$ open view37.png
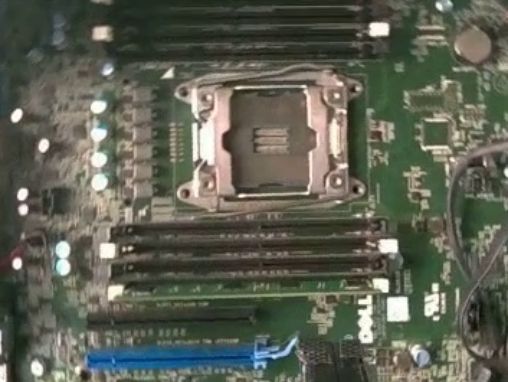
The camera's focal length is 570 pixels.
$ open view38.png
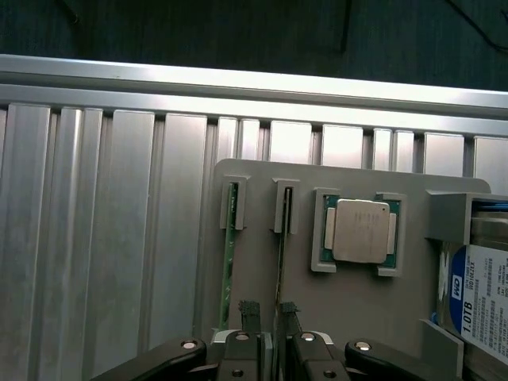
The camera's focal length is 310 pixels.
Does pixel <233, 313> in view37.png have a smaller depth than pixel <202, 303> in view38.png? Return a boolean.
false
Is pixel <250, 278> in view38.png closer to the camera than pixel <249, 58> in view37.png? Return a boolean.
true
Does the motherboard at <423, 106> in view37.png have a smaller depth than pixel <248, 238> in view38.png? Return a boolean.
false
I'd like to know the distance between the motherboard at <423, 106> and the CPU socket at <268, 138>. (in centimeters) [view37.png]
~8.9 cm
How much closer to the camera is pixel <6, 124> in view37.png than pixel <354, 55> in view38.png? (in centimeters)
81.5 cm
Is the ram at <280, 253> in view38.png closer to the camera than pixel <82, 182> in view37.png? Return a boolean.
true
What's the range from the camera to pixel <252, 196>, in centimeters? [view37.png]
~31.5 cm
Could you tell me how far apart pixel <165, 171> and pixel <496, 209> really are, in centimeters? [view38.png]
~21.7 cm
